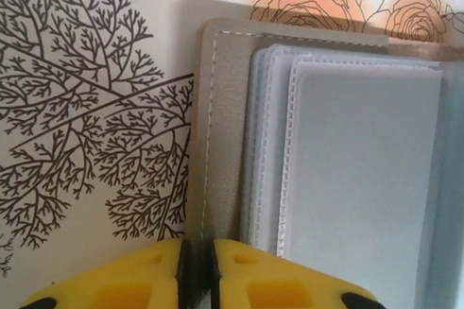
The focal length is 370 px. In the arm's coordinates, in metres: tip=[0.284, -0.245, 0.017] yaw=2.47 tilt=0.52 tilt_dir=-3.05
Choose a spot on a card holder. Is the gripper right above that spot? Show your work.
Card holder: pixel (221, 130)
Going straight down, the gripper lands at: (197, 255)
Offset right in the image ≈ 0.007 m
Offset up in the image ≈ 0.033 m
Image right, in the arm's axes = (cos(yaw), sin(yaw)) = (cos(2.47), sin(2.47)) = (-0.783, 0.622)
Image up, in the arm's axes = (-sin(yaw), cos(yaw)) = (-0.622, -0.783)
Move = offset right × image right + offset up × image up = 0.007 × (-0.783, 0.622) + 0.033 × (-0.622, -0.783) = (-0.026, -0.021) m
Target = tip + move = (0.284, -0.245) + (-0.026, -0.021) = (0.258, -0.266) m
Length of the move = √((-0.026)² + (-0.021)²) = 0.033 m
Lined up (within 0.02 m)? 0.033 ≥ 0.02, so no
